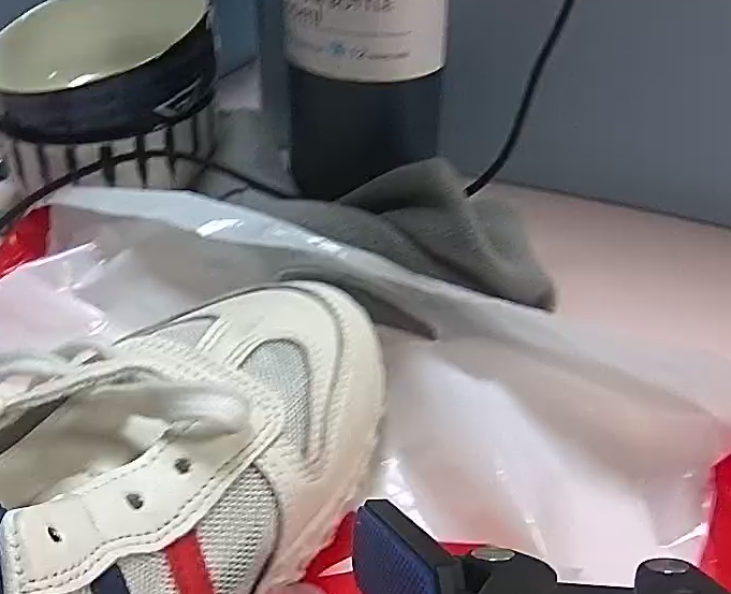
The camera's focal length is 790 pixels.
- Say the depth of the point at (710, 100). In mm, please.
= 350
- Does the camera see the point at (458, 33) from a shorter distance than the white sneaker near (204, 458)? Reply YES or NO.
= NO
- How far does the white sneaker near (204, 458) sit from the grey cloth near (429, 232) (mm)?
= 151
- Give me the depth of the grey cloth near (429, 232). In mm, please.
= 282
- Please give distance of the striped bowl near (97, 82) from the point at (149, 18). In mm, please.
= 92
